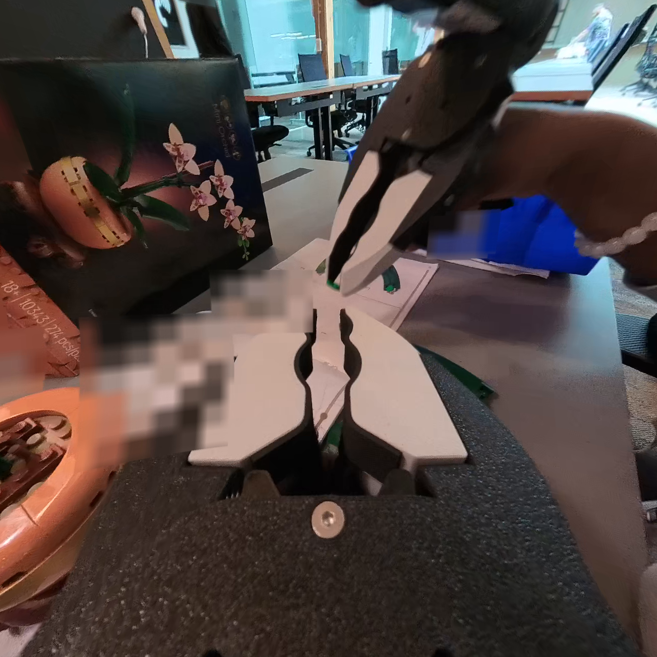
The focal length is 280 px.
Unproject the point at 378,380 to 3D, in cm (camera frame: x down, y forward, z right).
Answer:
(1.6, 8.5, 1.5)

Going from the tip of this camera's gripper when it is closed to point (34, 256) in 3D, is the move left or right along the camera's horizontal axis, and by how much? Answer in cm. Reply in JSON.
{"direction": "left", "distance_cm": 19.8}

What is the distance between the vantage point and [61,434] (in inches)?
4.52

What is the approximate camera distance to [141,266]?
0.24m

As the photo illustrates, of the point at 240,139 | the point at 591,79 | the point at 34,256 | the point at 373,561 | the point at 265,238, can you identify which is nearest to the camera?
the point at 373,561

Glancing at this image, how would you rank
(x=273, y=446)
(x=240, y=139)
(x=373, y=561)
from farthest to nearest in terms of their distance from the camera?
(x=240, y=139) > (x=273, y=446) > (x=373, y=561)

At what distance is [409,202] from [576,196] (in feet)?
0.38

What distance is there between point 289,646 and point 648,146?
259mm

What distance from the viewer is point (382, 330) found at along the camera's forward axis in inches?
4.25

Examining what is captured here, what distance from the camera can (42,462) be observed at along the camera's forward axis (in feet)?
0.34

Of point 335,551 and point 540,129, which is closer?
point 335,551

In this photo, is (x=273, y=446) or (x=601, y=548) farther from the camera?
(x=601, y=548)

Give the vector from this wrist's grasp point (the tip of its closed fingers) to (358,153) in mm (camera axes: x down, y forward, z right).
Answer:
(-116, 54, 21)

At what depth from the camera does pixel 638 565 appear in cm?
13.0

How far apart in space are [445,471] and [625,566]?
156mm

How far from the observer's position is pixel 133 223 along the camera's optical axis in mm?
229

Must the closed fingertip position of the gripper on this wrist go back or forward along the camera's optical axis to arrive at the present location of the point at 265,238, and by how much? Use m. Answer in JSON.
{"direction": "forward", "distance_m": 0.224}

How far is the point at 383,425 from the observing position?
0.233 ft

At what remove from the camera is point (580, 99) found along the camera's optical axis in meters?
1.17

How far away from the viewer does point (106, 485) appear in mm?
106

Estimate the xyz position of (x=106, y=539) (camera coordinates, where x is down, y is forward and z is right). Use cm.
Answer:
(3.9, 5.1, -4.1)

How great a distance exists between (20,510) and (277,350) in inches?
3.95

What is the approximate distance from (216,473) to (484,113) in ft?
0.63

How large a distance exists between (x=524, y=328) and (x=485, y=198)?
12.4 centimetres

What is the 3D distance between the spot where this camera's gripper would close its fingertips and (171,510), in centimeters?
10.5

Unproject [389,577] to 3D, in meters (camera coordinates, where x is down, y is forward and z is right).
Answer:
(0.039, 0.043, 0.010)
